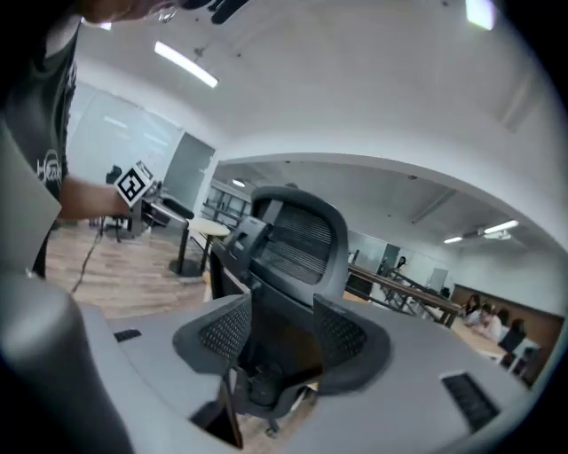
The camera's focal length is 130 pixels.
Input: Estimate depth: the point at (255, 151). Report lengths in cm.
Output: Measured from the camera, the point at (255, 151) is 227.1 cm away.
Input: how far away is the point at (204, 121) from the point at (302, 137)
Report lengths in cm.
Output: The 3D distance between the point at (302, 137) and the point at (204, 121) comes to 240.1 cm.
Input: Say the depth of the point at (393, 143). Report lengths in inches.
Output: Seen from the camera, the point at (393, 143) lies at a depth of 42.3 in.
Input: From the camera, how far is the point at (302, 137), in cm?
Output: The estimated depth of the point at (302, 137) from the camera is 175.9 cm.
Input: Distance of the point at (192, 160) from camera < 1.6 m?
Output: no
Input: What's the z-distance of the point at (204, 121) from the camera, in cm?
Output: Seen from the camera, the point at (204, 121) lies at a depth of 230.4 cm.
